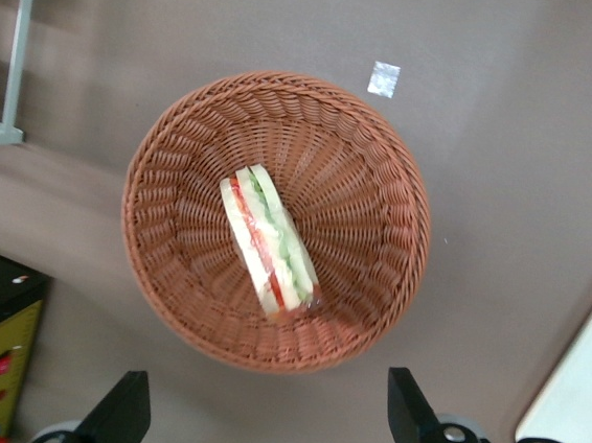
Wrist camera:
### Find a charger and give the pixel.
There isn't a charger in this view.

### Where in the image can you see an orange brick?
No orange brick in view, so I can't say.

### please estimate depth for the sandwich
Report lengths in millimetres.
~351 mm

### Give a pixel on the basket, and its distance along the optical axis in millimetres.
(377, 179), 406 mm

